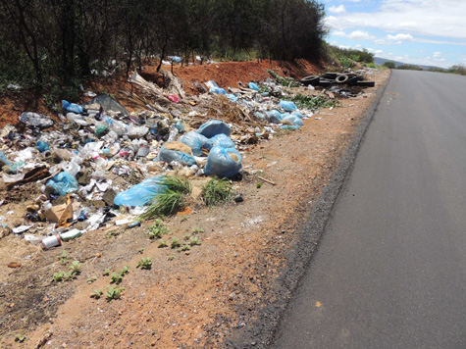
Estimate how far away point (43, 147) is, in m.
5.41
